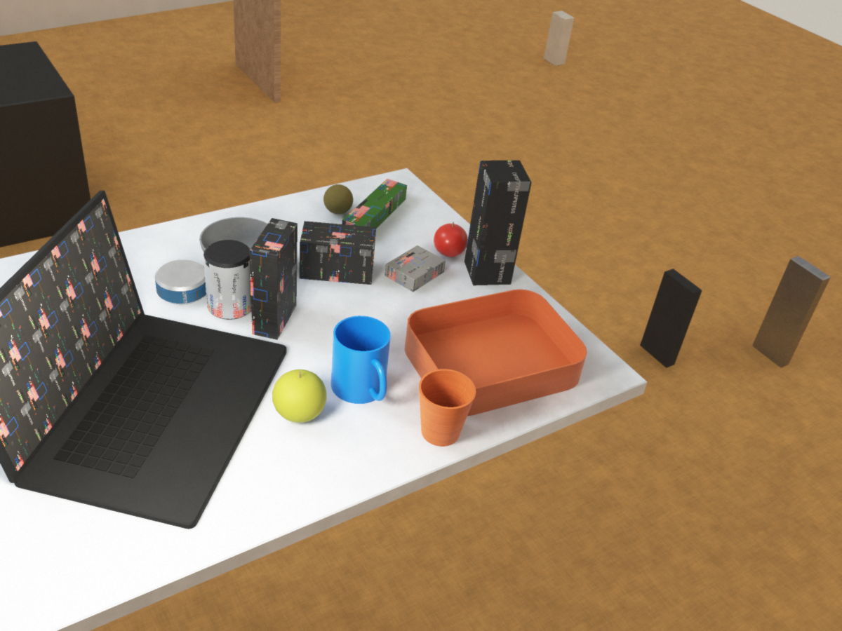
The box seen at [337, 252] appears at a camera distance of 1.48 m.
The distance from the camera to pixel [189, 21] exceeds that to the laptop seen at [117, 383] by 3.42 m.
Pixel [142, 327] lies at roughly 1.36 m from the camera.
The camera sees pixel [335, 390] at a depth of 1.29 m.
